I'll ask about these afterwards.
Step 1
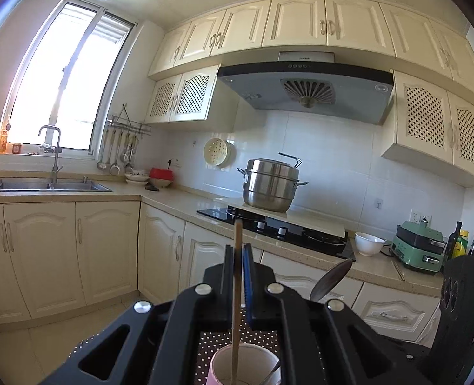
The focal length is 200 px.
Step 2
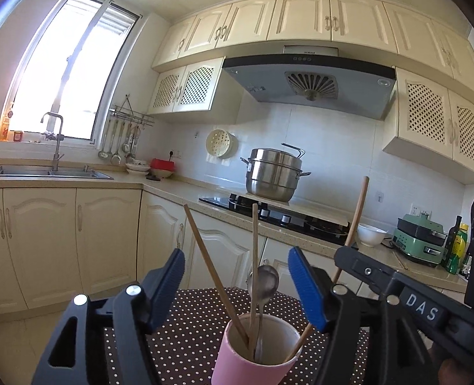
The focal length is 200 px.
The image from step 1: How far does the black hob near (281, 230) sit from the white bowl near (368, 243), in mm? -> 420 millimeters
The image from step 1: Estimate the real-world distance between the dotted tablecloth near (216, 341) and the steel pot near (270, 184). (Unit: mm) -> 755 millimeters
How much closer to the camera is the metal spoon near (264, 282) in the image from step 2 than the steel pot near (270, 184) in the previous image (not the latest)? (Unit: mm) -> 748 millimeters
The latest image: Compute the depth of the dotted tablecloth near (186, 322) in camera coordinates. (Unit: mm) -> 280 millimeters
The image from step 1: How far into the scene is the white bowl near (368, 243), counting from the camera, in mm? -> 706 millimeters
